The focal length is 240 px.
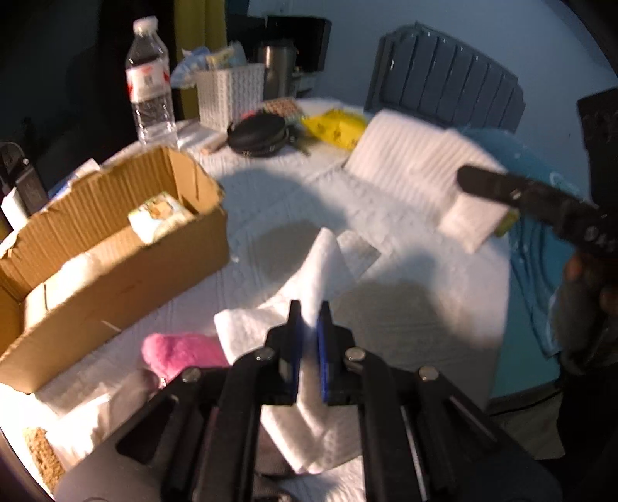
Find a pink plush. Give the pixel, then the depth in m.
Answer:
(181, 353), 0.104 m

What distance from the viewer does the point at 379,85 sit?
1.525 meters

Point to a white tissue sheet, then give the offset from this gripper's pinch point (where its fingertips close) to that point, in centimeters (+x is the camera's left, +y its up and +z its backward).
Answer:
(322, 266), offset (-0.8, 2.6, 1.1)

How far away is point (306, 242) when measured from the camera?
21.4 cm

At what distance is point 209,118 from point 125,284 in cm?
36.6

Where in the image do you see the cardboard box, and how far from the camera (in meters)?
(115, 278), 0.099 meters

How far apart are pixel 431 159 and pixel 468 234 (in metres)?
0.050

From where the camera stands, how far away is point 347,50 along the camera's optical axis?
136.7cm

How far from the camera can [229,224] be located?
217 millimetres

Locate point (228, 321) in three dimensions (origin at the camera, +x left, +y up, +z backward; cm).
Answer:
(4.1, -3.7, -11.4)

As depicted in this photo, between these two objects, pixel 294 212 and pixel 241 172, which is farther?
pixel 241 172

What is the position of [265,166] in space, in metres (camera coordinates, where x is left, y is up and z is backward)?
(0.054, 0.107, -0.289)

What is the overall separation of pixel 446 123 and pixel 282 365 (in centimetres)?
225.0

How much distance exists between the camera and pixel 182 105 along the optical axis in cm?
69.2

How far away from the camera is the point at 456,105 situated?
1.440m

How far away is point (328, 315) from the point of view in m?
0.105

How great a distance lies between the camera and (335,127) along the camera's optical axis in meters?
0.311

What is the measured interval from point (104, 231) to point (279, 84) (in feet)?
1.361

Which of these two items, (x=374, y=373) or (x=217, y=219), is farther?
(x=217, y=219)

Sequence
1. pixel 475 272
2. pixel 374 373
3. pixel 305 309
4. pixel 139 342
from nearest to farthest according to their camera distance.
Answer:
pixel 374 373
pixel 305 309
pixel 139 342
pixel 475 272
